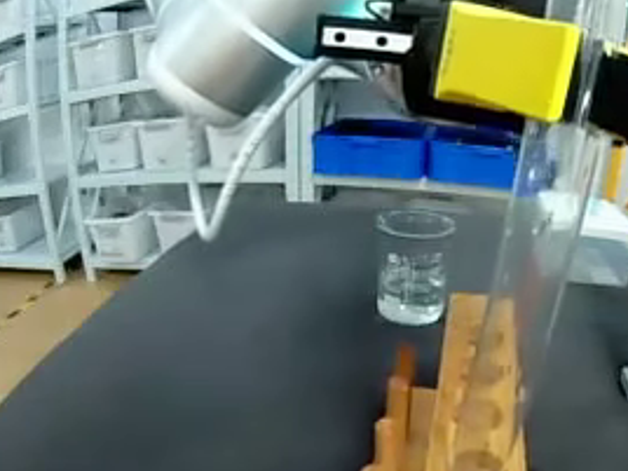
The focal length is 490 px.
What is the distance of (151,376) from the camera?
353 millimetres

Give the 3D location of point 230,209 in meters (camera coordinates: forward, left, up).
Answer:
(0.745, 0.126, 0.042)

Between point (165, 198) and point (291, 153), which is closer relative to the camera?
point (291, 153)

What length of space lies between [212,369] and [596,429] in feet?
0.91

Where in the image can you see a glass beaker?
(418, 265)

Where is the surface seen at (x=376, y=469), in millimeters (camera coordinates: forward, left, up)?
(220, -28, -113)

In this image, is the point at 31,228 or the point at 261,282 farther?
the point at 31,228

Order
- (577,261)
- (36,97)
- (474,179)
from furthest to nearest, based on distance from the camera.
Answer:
(36,97) > (474,179) > (577,261)

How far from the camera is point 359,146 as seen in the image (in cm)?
181.5

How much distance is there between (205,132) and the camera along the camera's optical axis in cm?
207.9

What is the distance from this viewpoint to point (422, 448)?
244 millimetres

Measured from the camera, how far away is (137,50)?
200.8 centimetres

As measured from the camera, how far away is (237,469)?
0.26 meters

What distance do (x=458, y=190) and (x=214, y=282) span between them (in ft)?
4.66

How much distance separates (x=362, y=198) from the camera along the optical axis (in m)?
2.21

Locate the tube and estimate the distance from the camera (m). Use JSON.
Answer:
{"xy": [537, 247], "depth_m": 0.108}

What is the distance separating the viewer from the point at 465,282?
477 millimetres

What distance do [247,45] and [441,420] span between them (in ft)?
0.73

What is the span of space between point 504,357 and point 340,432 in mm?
191
